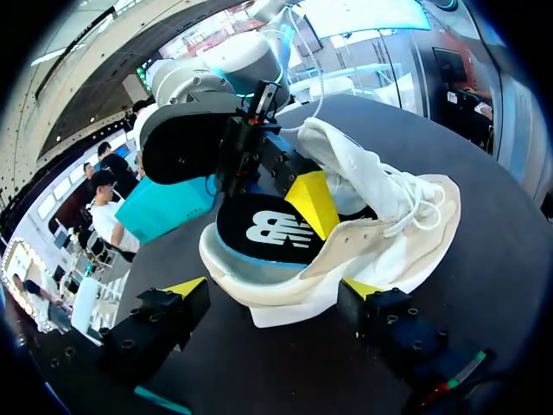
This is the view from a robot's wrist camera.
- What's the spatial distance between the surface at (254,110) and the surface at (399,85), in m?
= 2.116
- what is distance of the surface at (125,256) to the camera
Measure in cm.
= 114.2
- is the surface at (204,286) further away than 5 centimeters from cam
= yes
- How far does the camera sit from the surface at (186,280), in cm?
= 28.5
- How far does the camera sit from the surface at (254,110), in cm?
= 11.9
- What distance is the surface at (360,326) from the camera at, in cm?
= 7.0
